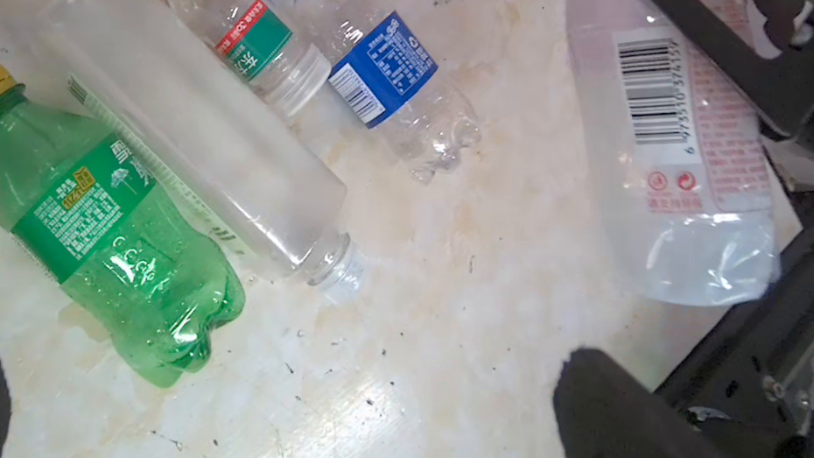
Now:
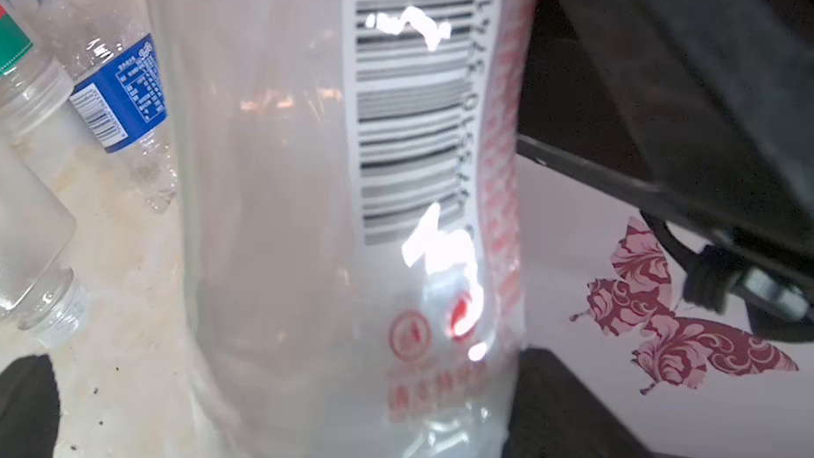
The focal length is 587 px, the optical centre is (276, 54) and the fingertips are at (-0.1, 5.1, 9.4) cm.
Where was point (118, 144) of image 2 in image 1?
[377, 119]
